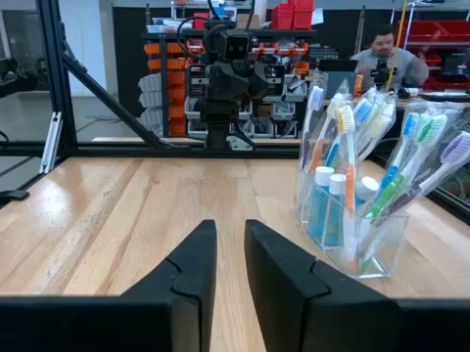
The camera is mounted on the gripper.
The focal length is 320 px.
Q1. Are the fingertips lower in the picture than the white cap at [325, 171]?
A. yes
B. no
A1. A

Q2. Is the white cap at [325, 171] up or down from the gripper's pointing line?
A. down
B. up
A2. A

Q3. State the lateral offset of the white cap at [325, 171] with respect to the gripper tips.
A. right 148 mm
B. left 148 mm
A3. A

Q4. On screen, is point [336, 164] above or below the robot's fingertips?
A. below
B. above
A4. B

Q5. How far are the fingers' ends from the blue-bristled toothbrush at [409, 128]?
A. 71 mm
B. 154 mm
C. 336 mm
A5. C

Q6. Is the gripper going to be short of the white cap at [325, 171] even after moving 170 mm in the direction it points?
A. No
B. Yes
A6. B

